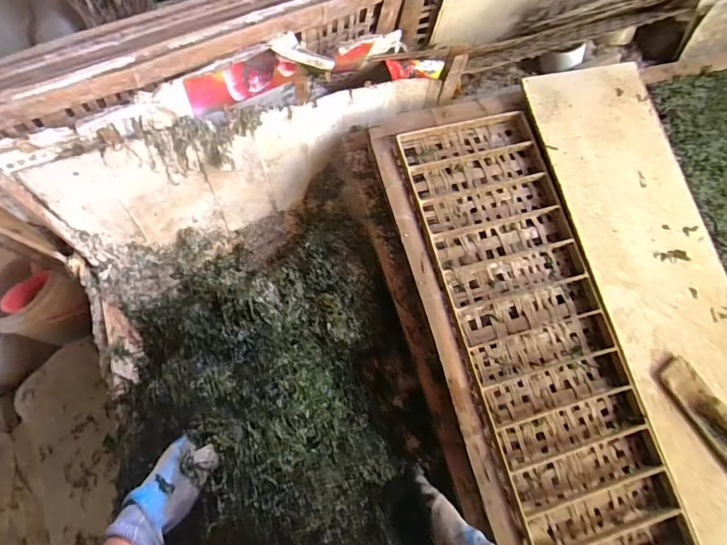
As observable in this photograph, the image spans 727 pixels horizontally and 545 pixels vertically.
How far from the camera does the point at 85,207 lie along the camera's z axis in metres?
0.687

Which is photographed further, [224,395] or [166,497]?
[224,395]

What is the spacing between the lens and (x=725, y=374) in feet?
2.143

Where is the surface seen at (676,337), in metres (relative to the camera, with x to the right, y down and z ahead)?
(0.491, 0.104, 0.645)

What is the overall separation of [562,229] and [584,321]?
15.4cm

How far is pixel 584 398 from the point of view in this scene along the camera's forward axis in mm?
626

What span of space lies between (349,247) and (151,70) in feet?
1.273

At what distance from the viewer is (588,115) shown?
700 millimetres

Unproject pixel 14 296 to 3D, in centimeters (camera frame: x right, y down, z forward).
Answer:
(-99.3, 7.1, 113.7)

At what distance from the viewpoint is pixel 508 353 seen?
62.5cm

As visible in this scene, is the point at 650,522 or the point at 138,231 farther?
the point at 138,231

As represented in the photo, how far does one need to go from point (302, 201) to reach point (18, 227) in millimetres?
481

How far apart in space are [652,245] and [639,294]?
94 mm

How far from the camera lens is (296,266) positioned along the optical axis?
73.7 centimetres

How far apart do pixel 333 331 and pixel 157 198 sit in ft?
1.281

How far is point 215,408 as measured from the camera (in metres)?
0.544

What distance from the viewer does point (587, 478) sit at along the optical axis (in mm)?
591

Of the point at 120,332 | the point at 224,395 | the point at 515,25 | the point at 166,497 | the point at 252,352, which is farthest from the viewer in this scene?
the point at 515,25

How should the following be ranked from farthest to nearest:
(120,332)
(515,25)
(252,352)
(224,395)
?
1. (515,25)
2. (120,332)
3. (252,352)
4. (224,395)

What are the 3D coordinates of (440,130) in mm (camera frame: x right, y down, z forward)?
(127, -235, 701)

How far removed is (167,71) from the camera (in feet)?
1.922

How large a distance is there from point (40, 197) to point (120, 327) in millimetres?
238

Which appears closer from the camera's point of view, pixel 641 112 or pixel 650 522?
pixel 650 522
